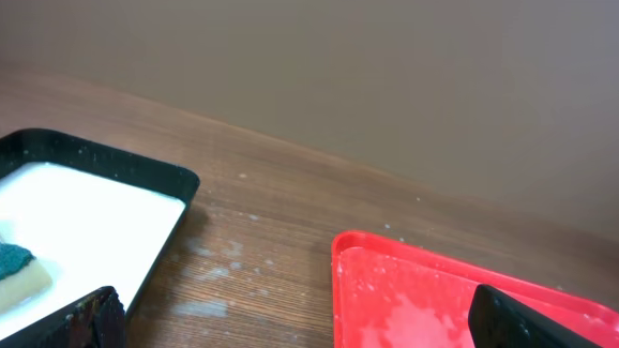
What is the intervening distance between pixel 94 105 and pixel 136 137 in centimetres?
10.5

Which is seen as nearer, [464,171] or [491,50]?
[491,50]

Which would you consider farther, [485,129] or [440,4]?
[485,129]

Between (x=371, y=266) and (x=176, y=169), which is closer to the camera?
(x=176, y=169)

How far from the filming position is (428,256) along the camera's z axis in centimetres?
42.4

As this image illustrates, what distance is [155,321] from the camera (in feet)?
0.828

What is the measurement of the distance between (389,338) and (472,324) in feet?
0.792

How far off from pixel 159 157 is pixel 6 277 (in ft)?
0.785

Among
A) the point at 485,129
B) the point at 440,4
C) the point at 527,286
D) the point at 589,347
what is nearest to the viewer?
the point at 589,347

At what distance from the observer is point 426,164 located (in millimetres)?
638

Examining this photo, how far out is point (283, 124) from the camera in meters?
0.605

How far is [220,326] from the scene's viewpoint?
26.7cm

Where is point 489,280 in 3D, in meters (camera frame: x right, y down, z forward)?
(0.225, 0.133, 0.435)

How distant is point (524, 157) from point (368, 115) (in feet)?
0.961

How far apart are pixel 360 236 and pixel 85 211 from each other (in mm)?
289

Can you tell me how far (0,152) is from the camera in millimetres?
312

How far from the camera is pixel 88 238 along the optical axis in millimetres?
290

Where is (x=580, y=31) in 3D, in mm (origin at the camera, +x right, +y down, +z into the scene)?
(400, -210, 527)

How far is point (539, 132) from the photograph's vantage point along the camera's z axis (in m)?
0.604

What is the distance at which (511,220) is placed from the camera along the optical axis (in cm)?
64.3

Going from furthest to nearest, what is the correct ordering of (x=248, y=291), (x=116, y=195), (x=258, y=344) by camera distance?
(x=116, y=195) > (x=248, y=291) > (x=258, y=344)

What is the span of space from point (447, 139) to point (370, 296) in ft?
1.205

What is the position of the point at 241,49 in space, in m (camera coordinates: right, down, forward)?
(-0.107, -0.194, 0.546)
